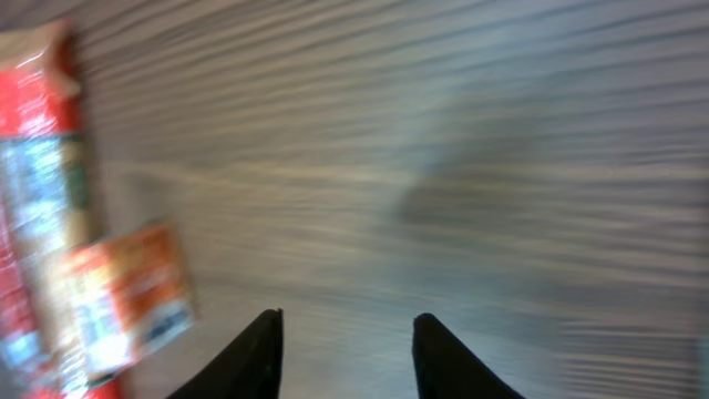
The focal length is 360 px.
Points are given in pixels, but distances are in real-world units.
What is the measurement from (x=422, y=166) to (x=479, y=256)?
52 mm

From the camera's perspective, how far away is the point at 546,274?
16.8 cm

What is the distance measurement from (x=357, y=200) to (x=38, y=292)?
231 millimetres

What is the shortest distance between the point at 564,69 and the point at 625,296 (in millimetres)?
104

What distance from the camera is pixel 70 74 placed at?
0.756 feet

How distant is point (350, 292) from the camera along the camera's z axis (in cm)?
20.4

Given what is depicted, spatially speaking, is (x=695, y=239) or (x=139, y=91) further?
(x=139, y=91)

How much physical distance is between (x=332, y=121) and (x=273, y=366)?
132mm

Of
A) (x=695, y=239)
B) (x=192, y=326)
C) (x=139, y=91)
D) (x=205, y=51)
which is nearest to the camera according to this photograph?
(x=695, y=239)

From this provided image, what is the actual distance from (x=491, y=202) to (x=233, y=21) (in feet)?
0.546

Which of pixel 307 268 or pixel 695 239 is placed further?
pixel 307 268

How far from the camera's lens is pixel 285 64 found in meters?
0.191

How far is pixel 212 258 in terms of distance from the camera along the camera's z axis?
0.233 m

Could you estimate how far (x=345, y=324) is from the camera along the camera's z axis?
20.9cm

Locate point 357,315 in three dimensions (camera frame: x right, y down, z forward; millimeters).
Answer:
(3, 67, 206)

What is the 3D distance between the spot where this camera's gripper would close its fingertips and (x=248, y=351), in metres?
0.033

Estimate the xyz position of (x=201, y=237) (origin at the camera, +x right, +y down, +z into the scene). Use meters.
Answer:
(-0.097, 0.026, 0.232)

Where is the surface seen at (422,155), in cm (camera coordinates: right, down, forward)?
(3.5, -2.1, 17.7)

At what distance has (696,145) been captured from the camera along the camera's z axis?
0.463 feet

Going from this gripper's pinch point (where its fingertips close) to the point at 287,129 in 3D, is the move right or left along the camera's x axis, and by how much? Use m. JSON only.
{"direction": "left", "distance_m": 0.035}

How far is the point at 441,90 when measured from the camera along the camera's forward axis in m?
0.168

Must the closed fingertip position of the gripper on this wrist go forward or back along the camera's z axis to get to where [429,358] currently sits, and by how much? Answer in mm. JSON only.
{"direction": "back", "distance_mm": 17}

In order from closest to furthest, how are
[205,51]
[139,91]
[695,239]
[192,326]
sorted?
[695,239] < [205,51] < [139,91] < [192,326]

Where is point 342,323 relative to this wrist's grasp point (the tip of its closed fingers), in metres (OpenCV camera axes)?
(-0.005, 0.038, 0.115)

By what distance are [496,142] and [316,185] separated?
0.310 feet

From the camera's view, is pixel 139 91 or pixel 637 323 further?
pixel 139 91

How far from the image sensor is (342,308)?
8.18 inches
